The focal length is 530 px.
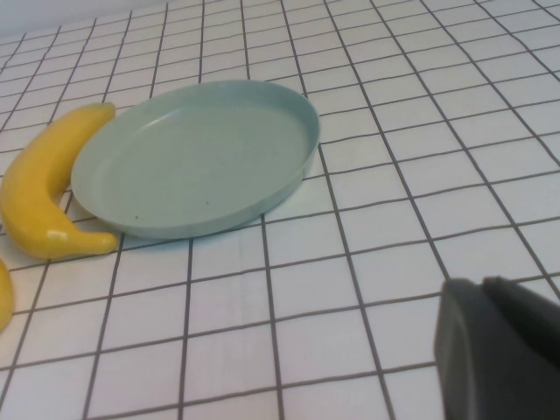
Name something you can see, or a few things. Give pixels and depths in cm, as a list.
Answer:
- blue-green plate [192, 157]: 42.2 cm
- banana [38, 192]: 37.0 cm

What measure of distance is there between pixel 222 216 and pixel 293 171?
0.074 meters

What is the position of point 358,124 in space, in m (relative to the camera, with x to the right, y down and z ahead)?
(0.064, -0.078, 0.428)

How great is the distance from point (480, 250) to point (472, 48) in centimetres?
26.6

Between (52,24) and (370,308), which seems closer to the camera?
(370,308)

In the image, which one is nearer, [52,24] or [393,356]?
[393,356]

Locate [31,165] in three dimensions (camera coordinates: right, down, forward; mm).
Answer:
(-182, -41, 394)

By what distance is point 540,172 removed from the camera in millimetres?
349

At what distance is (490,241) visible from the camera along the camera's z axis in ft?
1.020

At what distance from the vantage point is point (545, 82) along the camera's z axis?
43.1cm

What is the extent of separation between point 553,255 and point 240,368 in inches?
7.15

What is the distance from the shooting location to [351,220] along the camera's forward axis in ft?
1.123

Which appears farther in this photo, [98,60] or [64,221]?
[98,60]

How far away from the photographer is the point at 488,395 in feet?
0.240

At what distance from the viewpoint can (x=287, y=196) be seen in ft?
1.209

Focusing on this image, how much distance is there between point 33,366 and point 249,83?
28.7 cm

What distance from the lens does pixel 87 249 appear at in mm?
348

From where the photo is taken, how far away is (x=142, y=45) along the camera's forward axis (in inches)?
25.00
